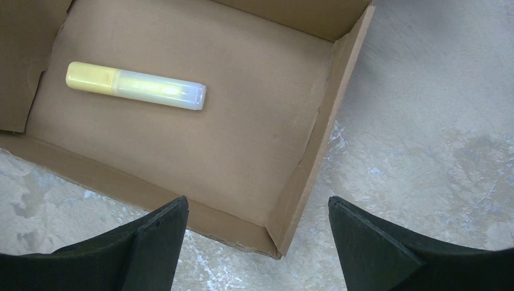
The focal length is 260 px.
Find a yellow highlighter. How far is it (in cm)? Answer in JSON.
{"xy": [91, 78], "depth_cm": 22.0}
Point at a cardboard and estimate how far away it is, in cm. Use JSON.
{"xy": [231, 154], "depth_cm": 23.3}
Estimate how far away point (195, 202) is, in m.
0.226
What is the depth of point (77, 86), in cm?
22.3
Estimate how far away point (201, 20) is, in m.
0.243
